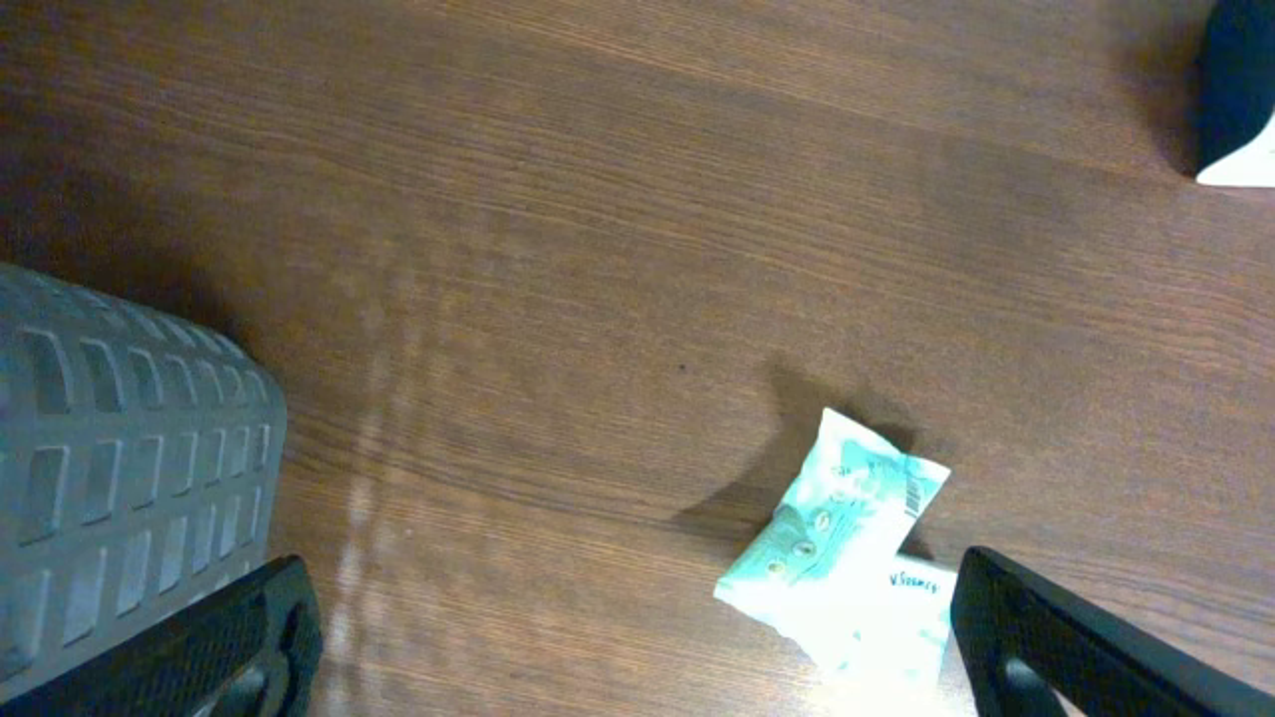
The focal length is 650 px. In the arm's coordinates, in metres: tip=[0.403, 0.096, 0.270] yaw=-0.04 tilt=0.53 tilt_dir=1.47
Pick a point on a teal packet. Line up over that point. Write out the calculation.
Teal packet: pixel (807, 578)
Going straight down, the gripper lands at: (620, 453)
Gap right in the picture ≈ 0.098 m
Gap up in the picture ≈ -0.061 m
Picture right, in the arm's axes = (cos(yaw), sin(yaw)) = (cos(-0.04), sin(-0.04)) = (0.999, -0.040)
Picture up, in the arm's axes = (-sin(yaw), cos(yaw)) = (0.040, 0.999)
Move = gap right * picture right + gap up * picture up = 0.098 * (0.999, -0.040) + (-0.061) * (0.040, 0.999) = (0.095, -0.065) m
Target = tip + move = (0.403, 0.096) + (0.095, -0.065) = (0.498, 0.031) m
Length of the move = sqrt(0.095^2 + (-0.065)^2) = 0.115 m
Lined up before moving (within 0.02 m)? 0.115 >= 0.02, so no
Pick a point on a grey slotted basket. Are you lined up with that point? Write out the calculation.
Grey slotted basket: pixel (144, 415)
Going straight down, the gripper lands at: (620, 453)
Gap right in the picture ≈ -0.168 m
Gap up in the picture ≈ 0.022 m
Picture right, in the arm's axes = (cos(yaw), sin(yaw)) = (cos(-0.04), sin(-0.04)) = (0.999, -0.040)
Picture up, in the arm's axes = (-sin(yaw), cos(yaw)) = (0.040, 0.999)
Move = gap right * picture right + gap up * picture up = -0.168 * (0.999, -0.040) + 0.022 * (0.040, 0.999) = (-0.167, 0.029) m
Target = tip + move = (0.403, 0.096) + (-0.167, 0.029) = (0.236, 0.125) m
Length of the move = sqrt((-0.167)^2 + 0.029^2) = 0.169 m
Lined up (within 0.02 m)? 0.169 >= 0.02, so no
